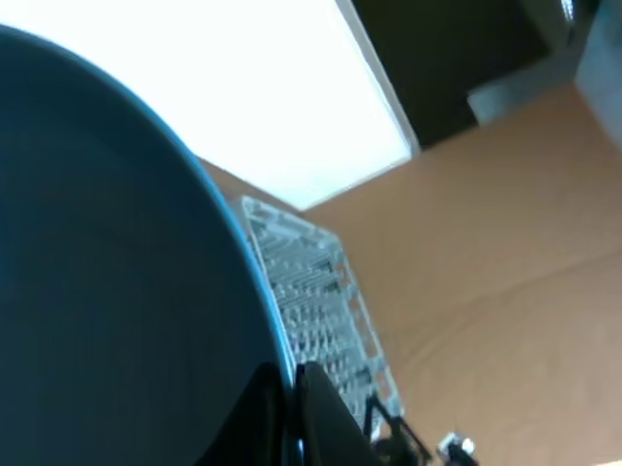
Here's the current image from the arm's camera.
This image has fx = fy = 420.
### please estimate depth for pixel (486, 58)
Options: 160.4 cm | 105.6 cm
105.6 cm

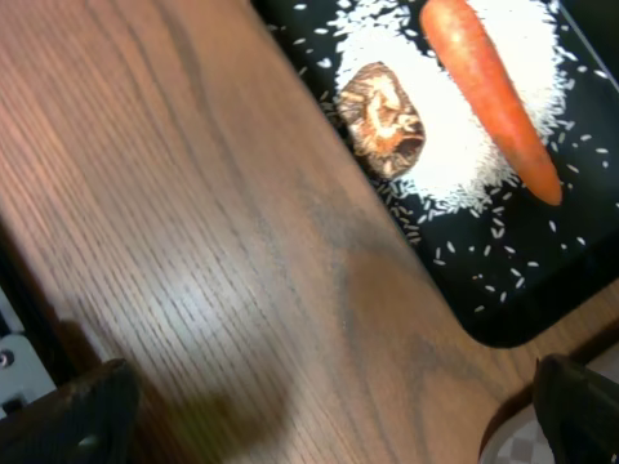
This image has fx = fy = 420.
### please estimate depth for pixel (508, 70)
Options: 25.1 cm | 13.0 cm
25.1 cm

